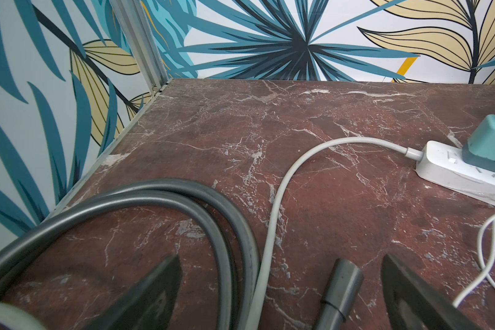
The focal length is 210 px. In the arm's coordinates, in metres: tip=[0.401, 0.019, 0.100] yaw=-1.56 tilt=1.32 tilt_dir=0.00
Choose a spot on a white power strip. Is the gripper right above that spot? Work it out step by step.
White power strip: pixel (441, 167)
Spot straight below the gripper: (274, 313)
Offset right in the picture ~ 0.177 m
Offset up in the picture ~ 0.111 m
Picture right, in the arm's axes = (cos(yaw), sin(yaw)) = (cos(-1.56), sin(-1.56)) = (0.011, -1.000)
Picture up, in the arm's axes = (-sin(yaw), cos(yaw)) = (1.000, 0.011)
Move = offset right * picture right + offset up * picture up = 0.177 * (0.011, -1.000) + 0.111 * (1.000, 0.011) = (0.113, -0.176) m
New position = tip + move = (0.401, 0.019) + (0.113, -0.176) = (0.514, -0.157) m
Distance to move = sqrt(0.113**2 + (-0.176)**2) = 0.209 m
Lined up (within 0.02 m)? 0.209 >= 0.02, so no
